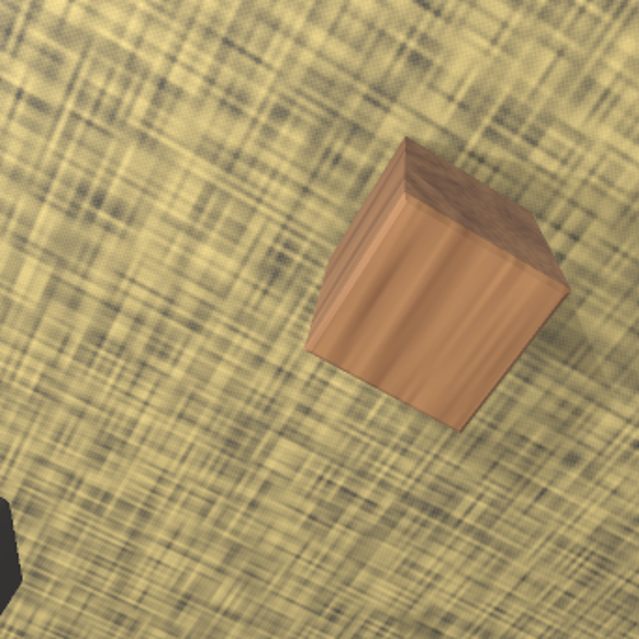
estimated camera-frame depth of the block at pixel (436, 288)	140 mm
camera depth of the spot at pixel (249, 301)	205 mm
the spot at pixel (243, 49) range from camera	175 mm
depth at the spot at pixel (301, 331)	208 mm
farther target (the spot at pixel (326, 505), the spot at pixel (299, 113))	the spot at pixel (326, 505)
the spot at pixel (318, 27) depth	170 mm
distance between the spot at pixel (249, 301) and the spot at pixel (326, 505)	73 mm
